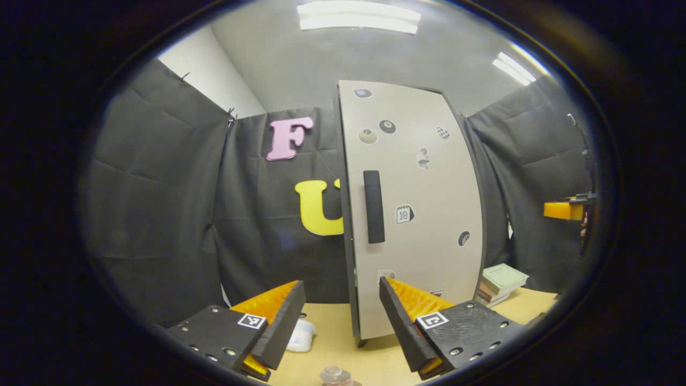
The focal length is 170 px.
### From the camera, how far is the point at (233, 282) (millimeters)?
It's about 746 mm away.

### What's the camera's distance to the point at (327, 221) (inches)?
About 32.4 in from the camera.

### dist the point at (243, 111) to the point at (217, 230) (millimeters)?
Roughly 1886 mm in a straight line.

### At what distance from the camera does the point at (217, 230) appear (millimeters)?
It's 778 mm away.

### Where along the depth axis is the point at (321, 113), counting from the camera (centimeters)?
105.2 cm, roughly.

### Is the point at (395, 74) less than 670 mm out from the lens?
no

